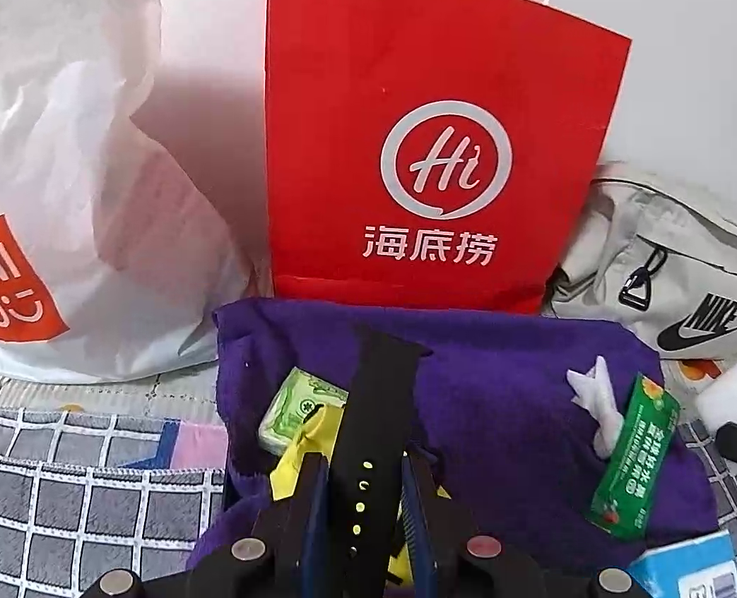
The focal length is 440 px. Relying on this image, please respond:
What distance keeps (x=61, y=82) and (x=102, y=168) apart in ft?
0.161

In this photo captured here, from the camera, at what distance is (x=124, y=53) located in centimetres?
15.5

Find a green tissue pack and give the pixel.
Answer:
(298, 409)

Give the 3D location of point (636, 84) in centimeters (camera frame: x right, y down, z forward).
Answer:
(26.6, -22.7, 33.8)

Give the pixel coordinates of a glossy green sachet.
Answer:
(635,458)

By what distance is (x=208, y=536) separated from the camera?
182 mm

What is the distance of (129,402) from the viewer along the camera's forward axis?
27.4 cm

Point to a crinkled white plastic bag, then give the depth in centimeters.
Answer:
(38,147), 14.8 centimeters

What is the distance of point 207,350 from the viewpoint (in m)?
0.295

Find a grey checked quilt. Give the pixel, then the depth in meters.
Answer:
(58, 500), 0.208 meters

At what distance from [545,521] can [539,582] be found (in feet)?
0.727

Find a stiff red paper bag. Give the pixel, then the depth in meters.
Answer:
(440,147), 0.258 meters

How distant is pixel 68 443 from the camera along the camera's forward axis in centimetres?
23.8

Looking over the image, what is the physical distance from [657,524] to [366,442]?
0.874ft

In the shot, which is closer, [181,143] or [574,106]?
[574,106]

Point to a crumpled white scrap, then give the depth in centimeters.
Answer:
(595,395), 30.1 centimeters

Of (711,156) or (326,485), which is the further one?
(711,156)

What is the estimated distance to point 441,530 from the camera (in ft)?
0.261

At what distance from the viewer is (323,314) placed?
32.2cm

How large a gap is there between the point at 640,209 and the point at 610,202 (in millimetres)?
29

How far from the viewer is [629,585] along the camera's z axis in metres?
0.057

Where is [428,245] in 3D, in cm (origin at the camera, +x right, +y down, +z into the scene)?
(4.3, -3.9, 30.7)

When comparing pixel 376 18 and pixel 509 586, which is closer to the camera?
pixel 509 586
